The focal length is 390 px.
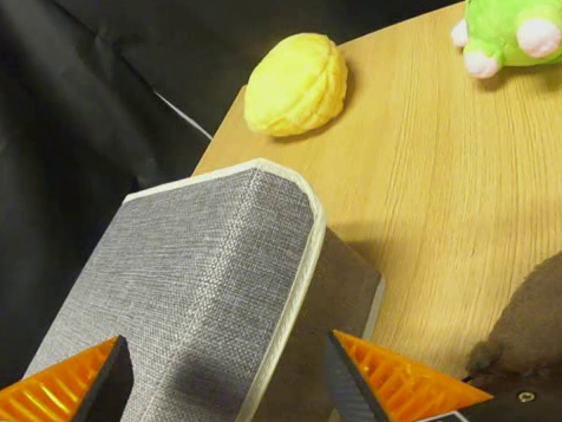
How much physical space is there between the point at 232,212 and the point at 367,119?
12.90 inches

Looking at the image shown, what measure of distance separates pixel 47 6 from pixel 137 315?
1.058 metres

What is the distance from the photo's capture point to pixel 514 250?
25.6 cm

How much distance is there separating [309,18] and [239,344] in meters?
0.705

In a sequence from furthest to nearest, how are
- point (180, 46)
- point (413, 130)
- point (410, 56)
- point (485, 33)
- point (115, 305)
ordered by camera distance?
point (180, 46) → point (410, 56) → point (413, 130) → point (485, 33) → point (115, 305)

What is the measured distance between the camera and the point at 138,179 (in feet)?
3.216

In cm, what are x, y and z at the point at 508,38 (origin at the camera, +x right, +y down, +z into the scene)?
(21.2, -16.7, 27.1)

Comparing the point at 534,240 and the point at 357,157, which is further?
the point at 357,157

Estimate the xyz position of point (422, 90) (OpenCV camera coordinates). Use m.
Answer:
(0.178, -0.163, 0.433)

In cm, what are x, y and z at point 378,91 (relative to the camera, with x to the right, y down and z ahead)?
(13.6, -18.1, 49.2)

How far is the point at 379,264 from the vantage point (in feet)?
1.113

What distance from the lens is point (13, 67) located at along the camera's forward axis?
0.781 metres

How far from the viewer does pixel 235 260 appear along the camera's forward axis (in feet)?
0.633

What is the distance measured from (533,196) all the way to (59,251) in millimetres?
951

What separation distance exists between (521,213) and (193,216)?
25.0cm

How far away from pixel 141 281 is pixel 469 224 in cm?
25.8

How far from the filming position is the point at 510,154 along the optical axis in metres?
0.303

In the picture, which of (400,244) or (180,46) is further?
(180,46)

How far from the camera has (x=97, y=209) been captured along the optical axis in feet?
2.977

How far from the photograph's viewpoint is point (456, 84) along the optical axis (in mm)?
396

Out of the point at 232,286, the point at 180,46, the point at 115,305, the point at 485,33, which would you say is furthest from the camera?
the point at 180,46

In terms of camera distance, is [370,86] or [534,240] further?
[370,86]

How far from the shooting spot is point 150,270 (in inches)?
9.30
